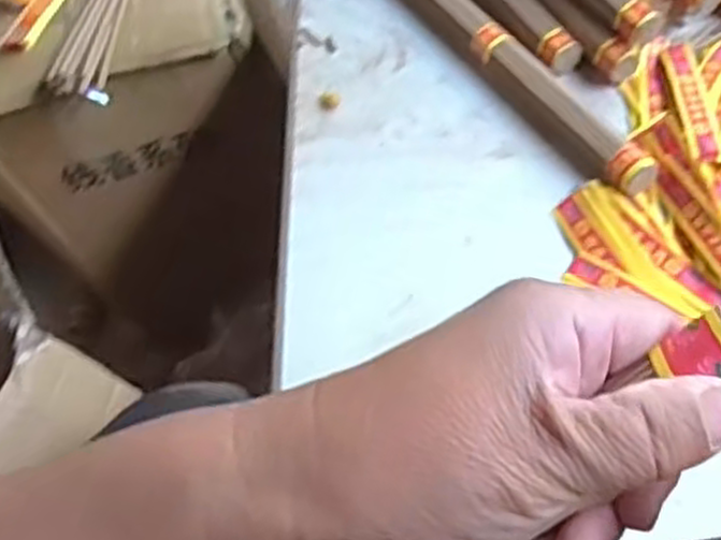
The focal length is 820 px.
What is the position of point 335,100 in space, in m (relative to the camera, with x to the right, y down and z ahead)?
(-0.016, -0.123, 0.600)

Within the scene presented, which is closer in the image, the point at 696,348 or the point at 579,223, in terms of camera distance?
the point at 696,348

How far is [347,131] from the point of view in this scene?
58.5cm

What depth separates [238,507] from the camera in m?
0.194

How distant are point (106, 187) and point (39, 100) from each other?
11.4cm

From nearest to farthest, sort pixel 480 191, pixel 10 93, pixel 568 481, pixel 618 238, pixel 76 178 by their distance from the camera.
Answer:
pixel 568 481, pixel 618 238, pixel 480 191, pixel 10 93, pixel 76 178

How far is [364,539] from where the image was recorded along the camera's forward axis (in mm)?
189

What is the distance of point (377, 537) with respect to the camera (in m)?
0.188

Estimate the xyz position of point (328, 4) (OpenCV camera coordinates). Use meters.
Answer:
(-0.024, -0.213, 0.664)

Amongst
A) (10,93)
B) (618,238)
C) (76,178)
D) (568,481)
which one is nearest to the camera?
(568,481)

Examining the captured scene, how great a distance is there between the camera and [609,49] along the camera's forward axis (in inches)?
21.30

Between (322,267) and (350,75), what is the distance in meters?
0.169

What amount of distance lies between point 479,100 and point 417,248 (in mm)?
130

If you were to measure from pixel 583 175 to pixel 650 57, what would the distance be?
0.367 feet

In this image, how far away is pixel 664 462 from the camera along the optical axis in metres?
0.181

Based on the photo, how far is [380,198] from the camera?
1.798 feet

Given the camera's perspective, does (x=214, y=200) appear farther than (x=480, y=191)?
Yes

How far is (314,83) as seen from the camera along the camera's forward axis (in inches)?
24.12

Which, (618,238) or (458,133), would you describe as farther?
(458,133)

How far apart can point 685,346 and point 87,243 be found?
2.561 ft

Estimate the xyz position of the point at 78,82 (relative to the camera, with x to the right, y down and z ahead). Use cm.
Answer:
(-21.9, -15.2, 70.5)

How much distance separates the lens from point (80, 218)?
865 mm

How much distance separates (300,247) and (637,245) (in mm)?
211
